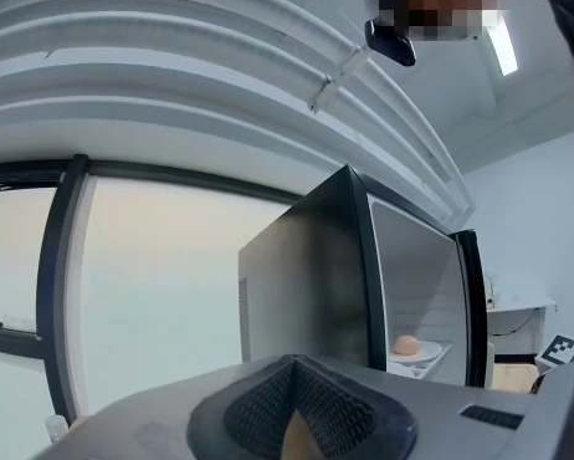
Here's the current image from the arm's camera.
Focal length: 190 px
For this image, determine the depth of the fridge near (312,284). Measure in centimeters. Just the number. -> 18.3
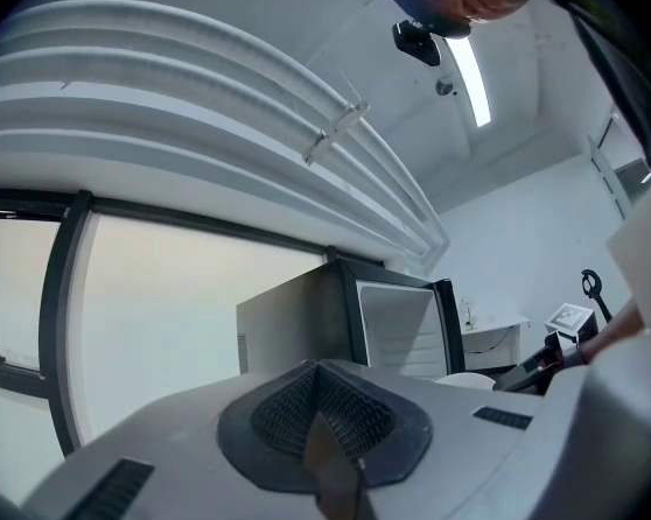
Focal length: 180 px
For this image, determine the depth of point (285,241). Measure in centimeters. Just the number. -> 122.0
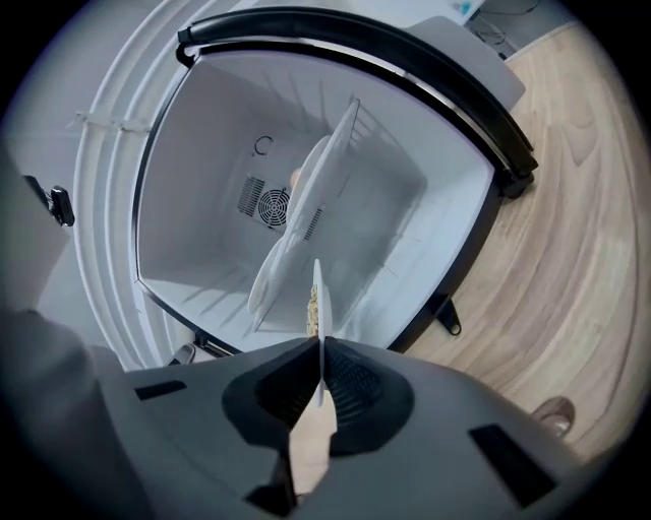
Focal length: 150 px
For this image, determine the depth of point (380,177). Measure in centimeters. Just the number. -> 28.8
